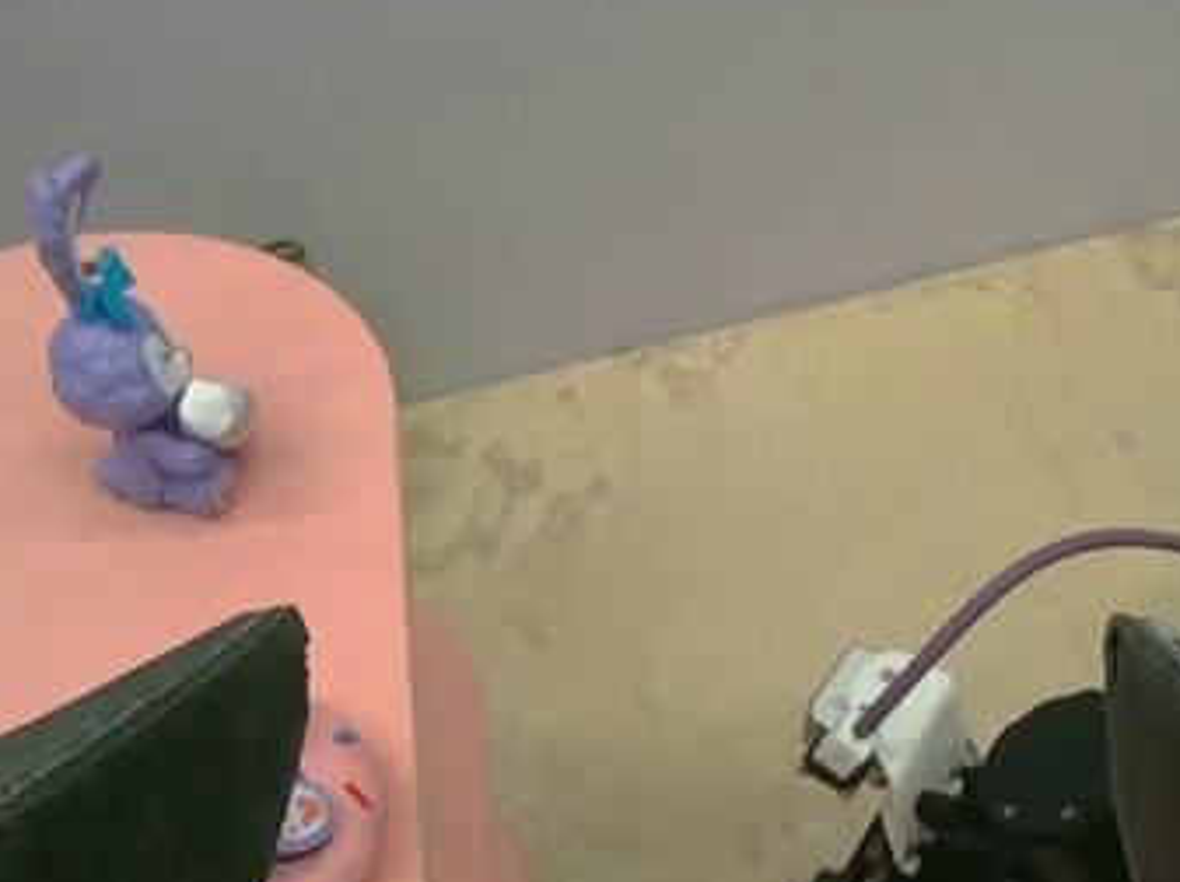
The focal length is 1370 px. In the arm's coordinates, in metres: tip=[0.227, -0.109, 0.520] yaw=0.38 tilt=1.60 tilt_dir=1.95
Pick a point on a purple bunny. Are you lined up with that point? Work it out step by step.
Purple bunny: pixel (127, 383)
Going straight down, the gripper lands: below the image
Gap right in the image ≈ -0.144 m
Gap up in the image ≈ 0.145 m
Image right, in the arm's axes = (cos(yaw), sin(yaw)) = (cos(0.38), sin(0.38)) = (0.929, 0.371)
Image up, in the arm's axes = (-sin(yaw), cos(yaw)) = (-0.371, 0.929)
Move = gap right × image right + gap up × image up = -0.144 × (0.929, 0.371) + 0.145 × (-0.371, 0.929) = (-0.188, 0.081) m
Goal = tip + move = (0.227, -0.109) + (-0.188, 0.081) = (0.039, -0.028) m
Length of the move = √((-0.188)² + 0.081²) = 0.205 m
Lined up (within 0.02 m)? 0.205 ≥ 0.02, so no
